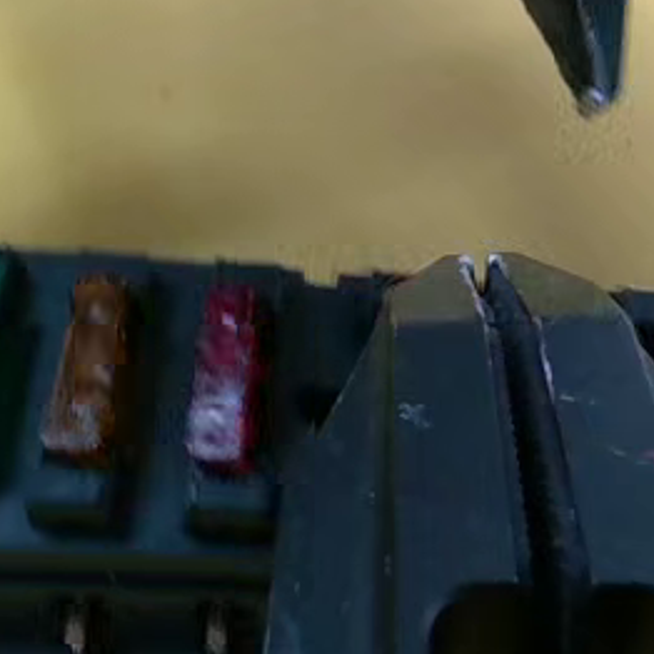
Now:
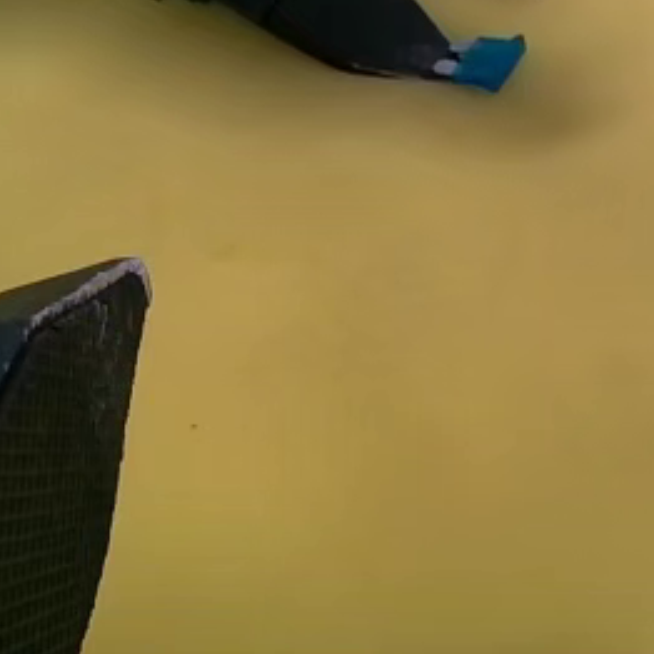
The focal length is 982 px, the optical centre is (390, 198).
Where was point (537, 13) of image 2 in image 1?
out of view
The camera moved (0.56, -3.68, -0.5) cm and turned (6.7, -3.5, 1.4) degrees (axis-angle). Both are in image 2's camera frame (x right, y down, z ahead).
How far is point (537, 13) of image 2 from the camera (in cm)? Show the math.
Same point in image 1: out of view, so can't triangulate
Depth by eye: about 24.8 cm
